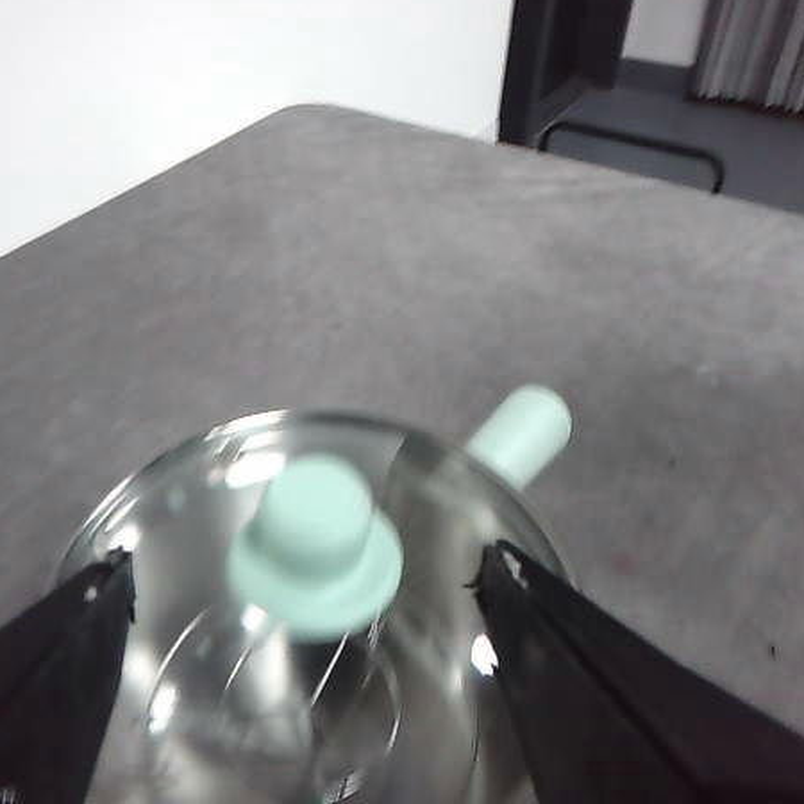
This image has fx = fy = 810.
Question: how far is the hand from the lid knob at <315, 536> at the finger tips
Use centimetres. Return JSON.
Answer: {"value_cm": 9.1}

